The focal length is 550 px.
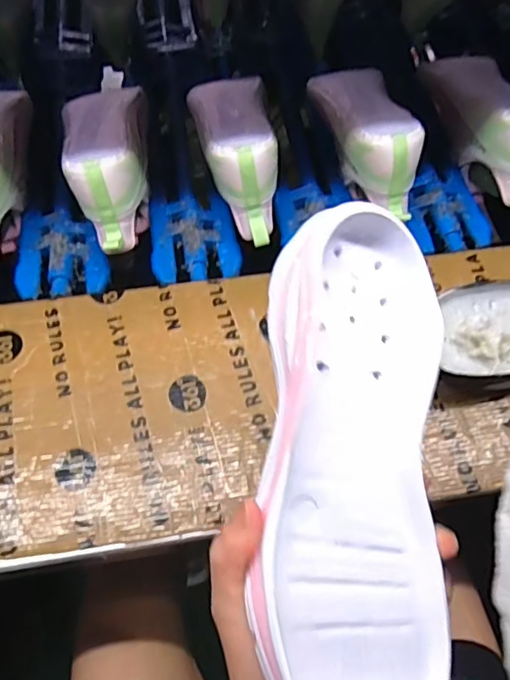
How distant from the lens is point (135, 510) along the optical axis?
424 mm

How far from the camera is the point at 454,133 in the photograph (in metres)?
0.665

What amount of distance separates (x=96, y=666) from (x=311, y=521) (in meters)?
0.388

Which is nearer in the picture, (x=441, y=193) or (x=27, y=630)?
(x=441, y=193)

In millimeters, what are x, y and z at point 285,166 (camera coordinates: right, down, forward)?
(37, -205, 662)

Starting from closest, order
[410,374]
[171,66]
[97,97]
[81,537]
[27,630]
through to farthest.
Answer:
[410,374] < [81,537] < [97,97] < [171,66] < [27,630]

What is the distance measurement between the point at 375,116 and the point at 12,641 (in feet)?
3.260

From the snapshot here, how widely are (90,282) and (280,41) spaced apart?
451 mm

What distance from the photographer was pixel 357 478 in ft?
0.916

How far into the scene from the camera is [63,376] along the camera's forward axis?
1.559 feet

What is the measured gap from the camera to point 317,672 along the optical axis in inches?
9.50

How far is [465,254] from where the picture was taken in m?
0.553

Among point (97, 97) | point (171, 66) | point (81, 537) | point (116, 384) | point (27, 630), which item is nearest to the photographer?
point (81, 537)

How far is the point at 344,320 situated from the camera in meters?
0.300

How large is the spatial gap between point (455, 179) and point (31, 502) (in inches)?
22.34

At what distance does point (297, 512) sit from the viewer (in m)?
0.263

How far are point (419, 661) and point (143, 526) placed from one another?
0.747ft

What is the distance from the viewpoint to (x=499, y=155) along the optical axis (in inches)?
22.87

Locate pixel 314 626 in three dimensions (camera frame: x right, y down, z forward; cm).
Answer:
(2.8, 13.2, 25.1)

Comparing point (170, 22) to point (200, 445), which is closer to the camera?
point (200, 445)

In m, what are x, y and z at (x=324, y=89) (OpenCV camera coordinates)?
(0.077, -0.277, 0.623)

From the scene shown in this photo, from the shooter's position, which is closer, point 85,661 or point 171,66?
point 85,661

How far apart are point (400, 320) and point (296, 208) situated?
1.139 feet
